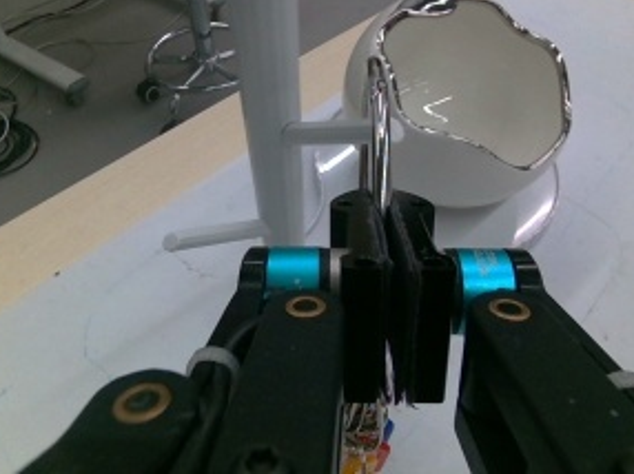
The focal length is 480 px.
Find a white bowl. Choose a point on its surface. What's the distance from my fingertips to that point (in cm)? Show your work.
Where the fingertips would meet: pixel (371, 240), depth ≈ 11.4 cm
White bowl: pixel (475, 78), depth ≈ 31.6 cm
Forward = object depth - fingertip depth = 31.6 - 11.4 = 20.2 cm
Right of the fingertips ≈ 8.6 cm
Down from the fingertips ≈ -9.3 cm
Total distance = √(forward² + right² + down²) = √(20.2² + 8.6² + (-9.3)²) = 23.8 cm
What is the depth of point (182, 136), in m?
0.39
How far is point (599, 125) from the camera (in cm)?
38.7
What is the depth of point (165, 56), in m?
1.45
